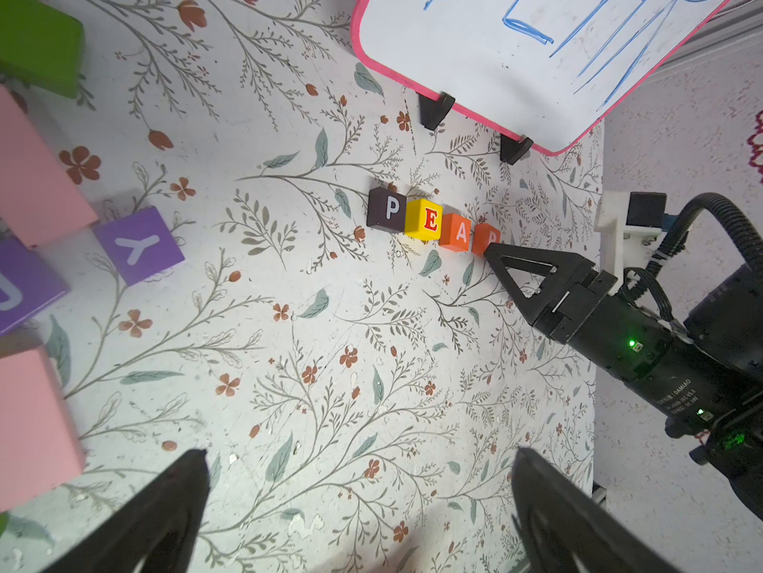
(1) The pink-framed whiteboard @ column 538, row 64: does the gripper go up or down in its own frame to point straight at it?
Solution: up
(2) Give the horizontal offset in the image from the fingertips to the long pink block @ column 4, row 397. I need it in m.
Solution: left 0.156
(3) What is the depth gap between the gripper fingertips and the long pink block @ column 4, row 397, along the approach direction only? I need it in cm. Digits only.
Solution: 4.0
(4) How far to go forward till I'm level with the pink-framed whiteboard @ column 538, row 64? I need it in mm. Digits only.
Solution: 279
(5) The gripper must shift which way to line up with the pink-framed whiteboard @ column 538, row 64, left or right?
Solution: right
